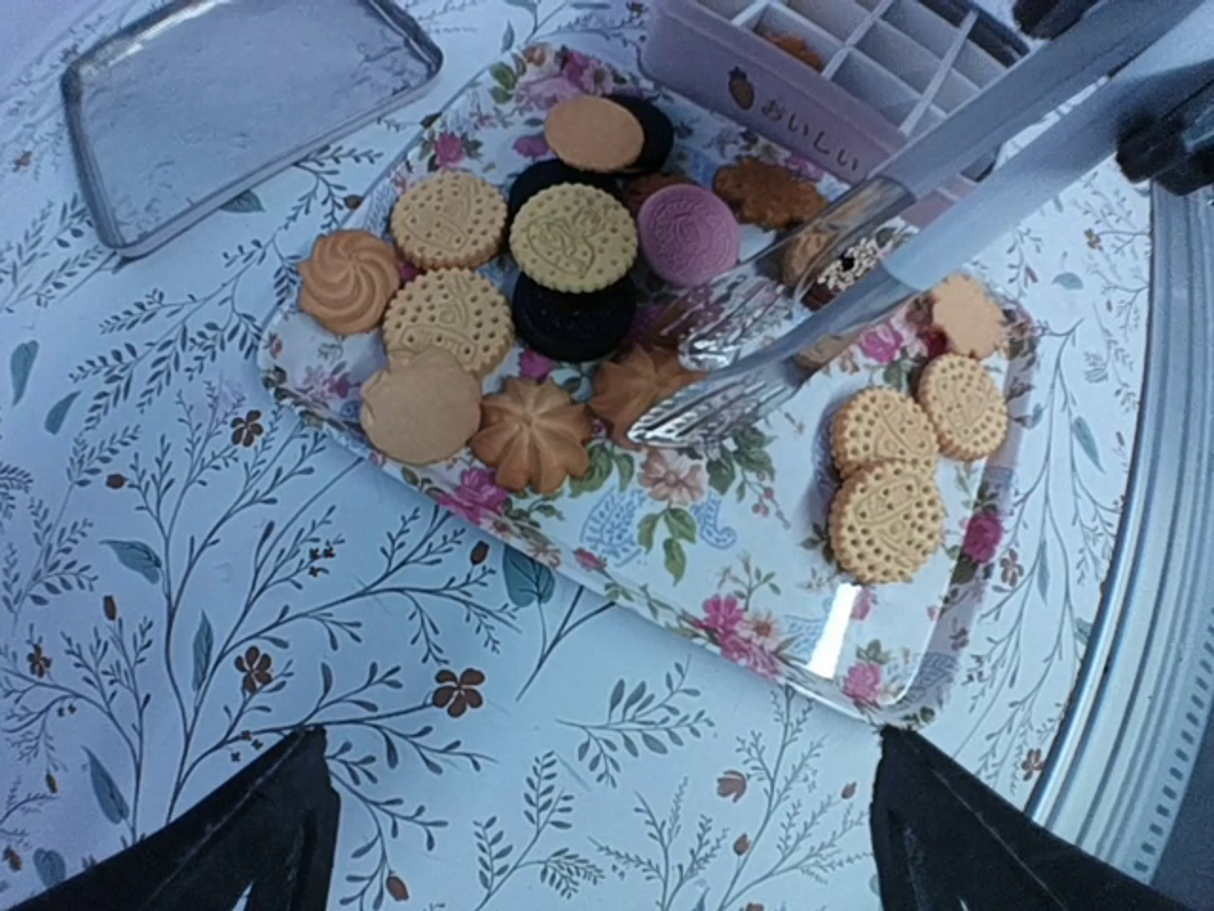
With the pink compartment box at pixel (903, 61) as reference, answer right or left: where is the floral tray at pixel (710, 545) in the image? left
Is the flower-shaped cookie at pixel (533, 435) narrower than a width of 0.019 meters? No
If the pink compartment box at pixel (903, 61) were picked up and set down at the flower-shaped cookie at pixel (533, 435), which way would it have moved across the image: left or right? left
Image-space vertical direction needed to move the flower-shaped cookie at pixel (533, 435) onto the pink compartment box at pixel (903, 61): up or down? up
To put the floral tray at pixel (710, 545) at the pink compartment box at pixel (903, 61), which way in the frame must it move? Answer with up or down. up
